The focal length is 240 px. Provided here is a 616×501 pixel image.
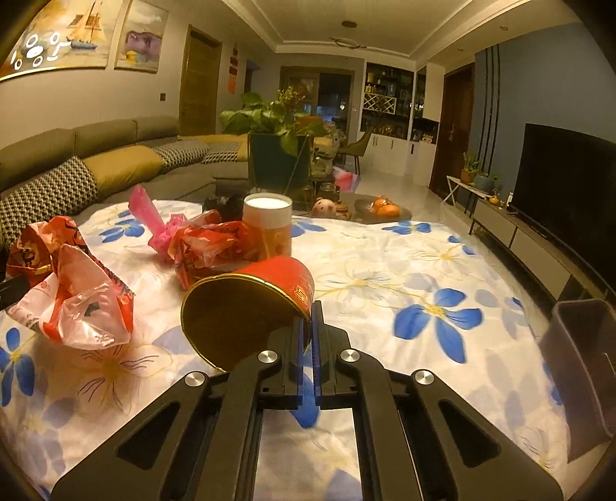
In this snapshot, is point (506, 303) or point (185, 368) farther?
point (506, 303)

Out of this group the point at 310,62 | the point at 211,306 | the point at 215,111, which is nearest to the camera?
the point at 211,306

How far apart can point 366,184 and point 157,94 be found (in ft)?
9.80

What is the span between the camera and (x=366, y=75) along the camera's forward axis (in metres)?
3.79

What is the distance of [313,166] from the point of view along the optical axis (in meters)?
1.01

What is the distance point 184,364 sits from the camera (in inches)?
6.14

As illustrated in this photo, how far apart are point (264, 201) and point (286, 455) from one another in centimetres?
24.0

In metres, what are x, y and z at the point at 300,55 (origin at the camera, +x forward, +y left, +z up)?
(3.732, 0.158, 4.164)

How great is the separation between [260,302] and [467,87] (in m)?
4.15

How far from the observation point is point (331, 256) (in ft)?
1.05

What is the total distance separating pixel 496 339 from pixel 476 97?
12.073ft

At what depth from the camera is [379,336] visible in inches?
7.56

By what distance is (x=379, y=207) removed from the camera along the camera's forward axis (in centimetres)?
85.5

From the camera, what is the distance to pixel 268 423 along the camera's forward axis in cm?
12.8

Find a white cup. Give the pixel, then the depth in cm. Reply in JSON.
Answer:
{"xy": [268, 227], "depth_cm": 24.7}

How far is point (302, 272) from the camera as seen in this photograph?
0.15m

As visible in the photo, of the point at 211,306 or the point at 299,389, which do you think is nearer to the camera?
the point at 299,389

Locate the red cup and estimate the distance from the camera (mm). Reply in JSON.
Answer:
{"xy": [250, 305], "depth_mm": 144}

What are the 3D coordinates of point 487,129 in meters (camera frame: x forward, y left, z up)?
(2.047, -2.256, 1.558)
